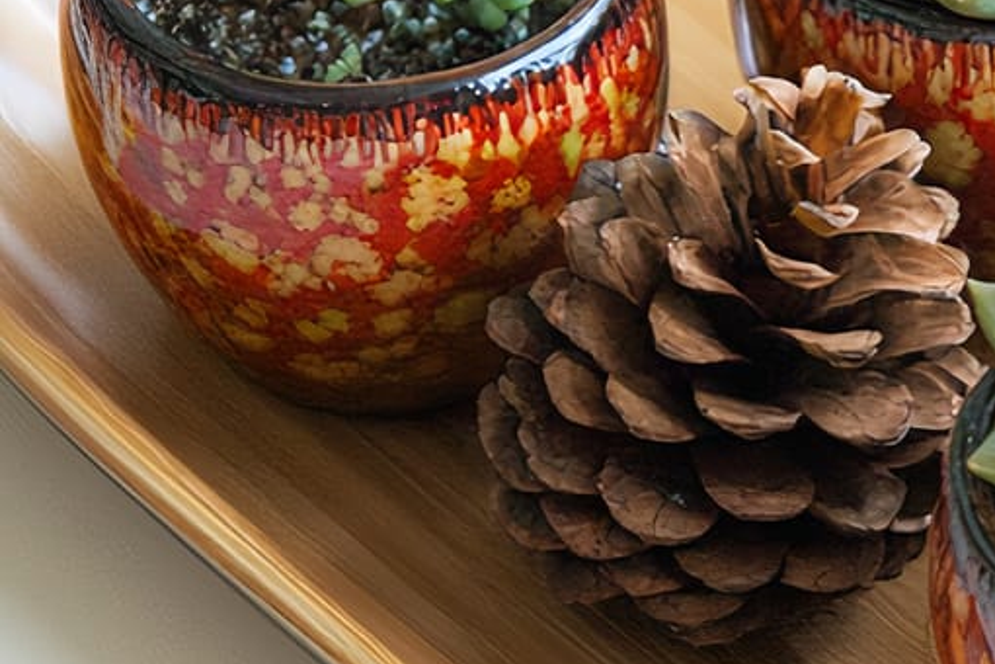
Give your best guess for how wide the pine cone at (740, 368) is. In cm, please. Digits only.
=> 6.6
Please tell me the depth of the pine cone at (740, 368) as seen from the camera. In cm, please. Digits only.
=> 54.6
